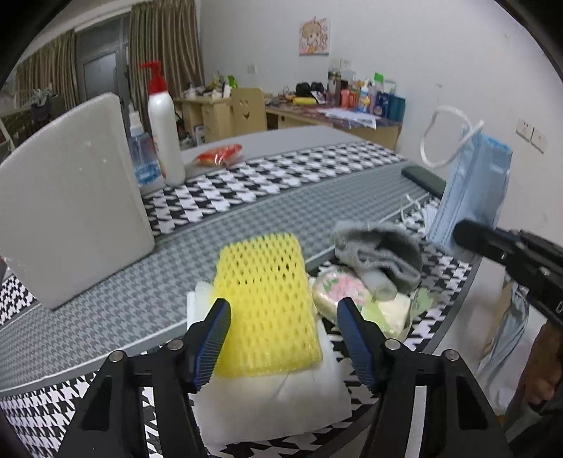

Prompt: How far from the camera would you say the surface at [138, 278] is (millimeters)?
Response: 172

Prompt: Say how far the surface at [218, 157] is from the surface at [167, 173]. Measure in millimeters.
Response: 91

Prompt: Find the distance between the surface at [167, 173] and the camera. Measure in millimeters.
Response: 277

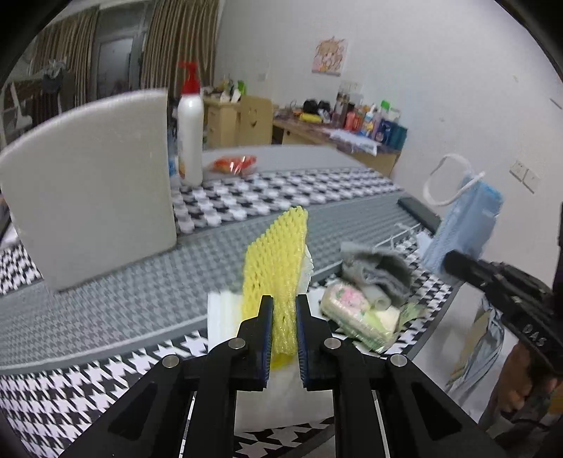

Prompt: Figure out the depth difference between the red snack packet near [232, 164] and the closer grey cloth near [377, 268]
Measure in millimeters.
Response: 168

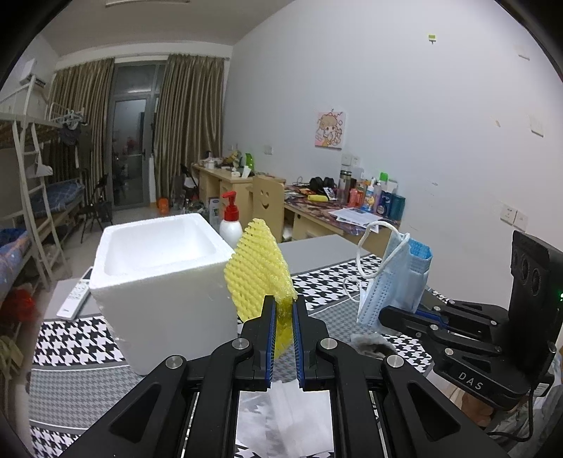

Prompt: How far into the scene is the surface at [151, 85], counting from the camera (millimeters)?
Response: 2396

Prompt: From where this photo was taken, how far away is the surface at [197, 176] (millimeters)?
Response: 2987

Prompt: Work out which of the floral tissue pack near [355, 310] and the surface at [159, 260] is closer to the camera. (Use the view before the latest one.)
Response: floral tissue pack near [355, 310]

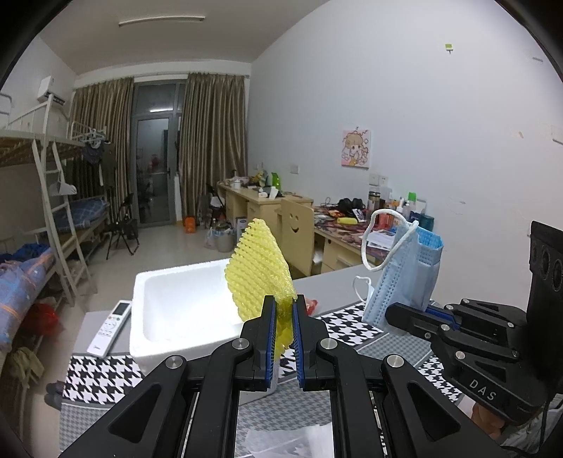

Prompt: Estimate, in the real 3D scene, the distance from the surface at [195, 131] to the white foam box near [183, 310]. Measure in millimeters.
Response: 3634

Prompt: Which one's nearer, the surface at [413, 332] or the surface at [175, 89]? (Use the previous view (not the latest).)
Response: surface at [413, 332]

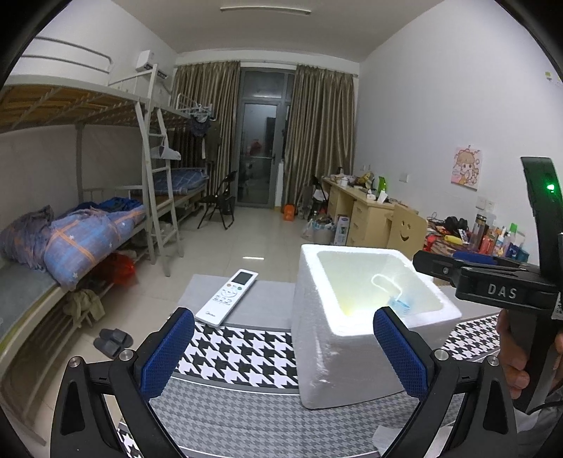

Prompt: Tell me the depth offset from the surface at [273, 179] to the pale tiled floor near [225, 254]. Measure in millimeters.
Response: -1550

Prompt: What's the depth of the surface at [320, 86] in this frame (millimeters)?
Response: 2965

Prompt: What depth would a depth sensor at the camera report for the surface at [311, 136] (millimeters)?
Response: 3346

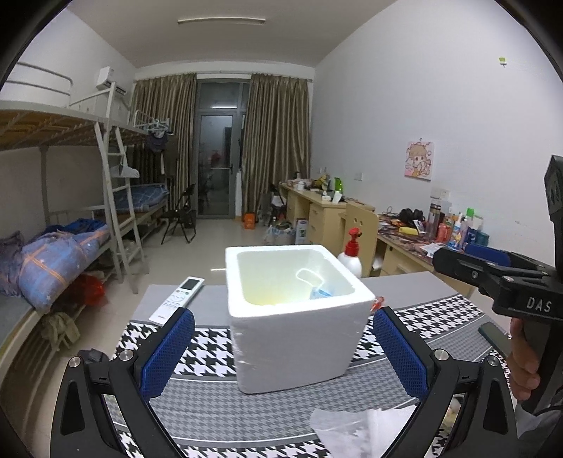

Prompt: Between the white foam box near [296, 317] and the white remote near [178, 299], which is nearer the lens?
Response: white foam box

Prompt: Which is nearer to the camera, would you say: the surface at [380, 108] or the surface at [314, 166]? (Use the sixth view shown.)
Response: surface at [380, 108]

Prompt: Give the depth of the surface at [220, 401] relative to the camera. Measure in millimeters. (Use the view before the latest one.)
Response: 223

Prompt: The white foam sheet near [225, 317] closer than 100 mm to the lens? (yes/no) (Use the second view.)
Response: no

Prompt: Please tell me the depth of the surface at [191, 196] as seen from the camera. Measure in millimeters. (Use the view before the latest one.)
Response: 2733

